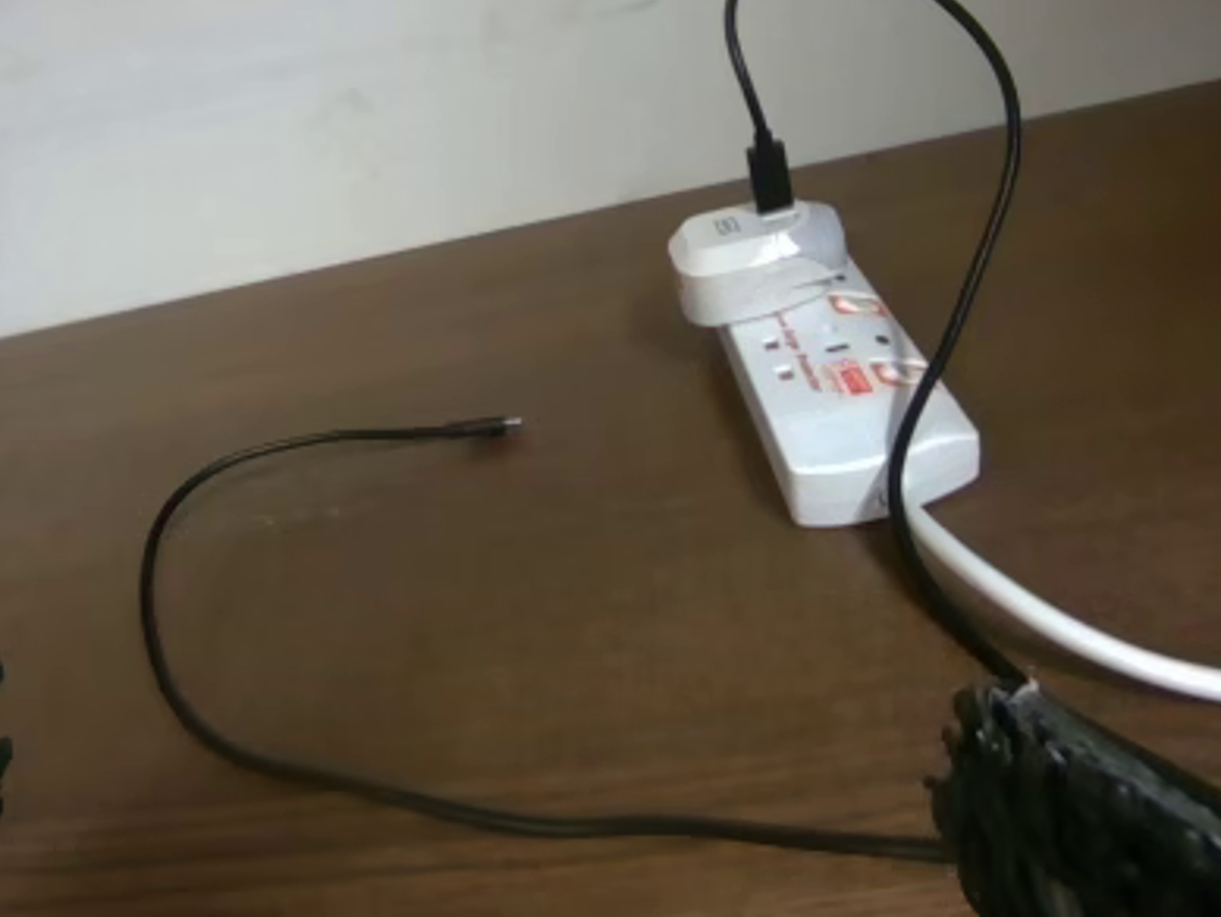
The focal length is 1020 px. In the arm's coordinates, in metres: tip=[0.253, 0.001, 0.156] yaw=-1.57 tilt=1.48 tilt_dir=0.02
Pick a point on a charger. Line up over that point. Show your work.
Charger: pixel (145, 585)
Going straight down, the gripper lands: below the image
Gap right in the image ≈ -0.177 m
Gap up in the image ≈ 0.236 m
Image right, in the arm's axes = (cos(yaw), sin(yaw)) = (cos(-1.57), sin(-1.57)) = (0.001, -1.000)
Image up, in the arm's axes = (-sin(yaw), cos(yaw)) = (1.000, 0.001)
Move = gap right × image right + gap up × image up = -0.177 × (0.001, -1.000) + 0.236 × (1.000, 0.001) = (0.236, 0.177) m
Goal = tip + move = (0.253, 0.001) + (0.236, 0.177) = (0.489, 0.178) m
Distance to move = √(0.236² + 0.177²) = 0.295 m
Lined up already (within 0.02 m)? 0.295 ≥ 0.02, so no
